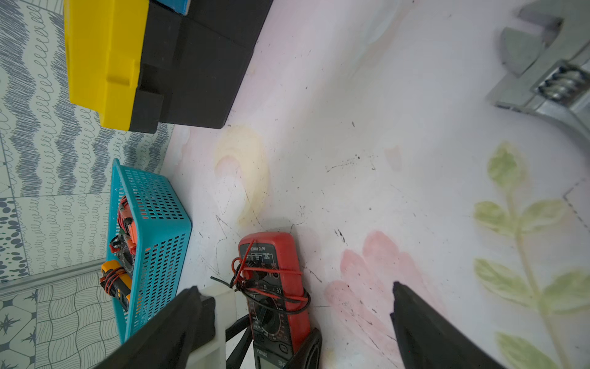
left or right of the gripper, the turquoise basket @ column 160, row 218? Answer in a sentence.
Aligning the TCP with the turquoise basket @ column 160, row 218 requires a shift to the left.
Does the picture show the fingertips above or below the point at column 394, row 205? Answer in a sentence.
The fingertips appear below the point at column 394, row 205 in the picture.
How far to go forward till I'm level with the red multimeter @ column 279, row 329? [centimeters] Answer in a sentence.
Counting only the direction the gripper points, the red multimeter @ column 279, row 329 is ahead of the jaw tips by 7.2 cm.
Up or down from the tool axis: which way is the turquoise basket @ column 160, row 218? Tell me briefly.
Move down.
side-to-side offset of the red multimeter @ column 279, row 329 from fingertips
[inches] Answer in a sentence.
Compared with the fingertips, the red multimeter @ column 279, row 329 sits off to the side by 0.6 in left.
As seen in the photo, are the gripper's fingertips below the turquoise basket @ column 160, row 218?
Yes.
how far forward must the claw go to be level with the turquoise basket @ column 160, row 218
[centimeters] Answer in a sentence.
Ignoring sideways offset, the turquoise basket @ column 160, row 218 is ahead of the fingertips along the gripper's axis by 26.4 cm.
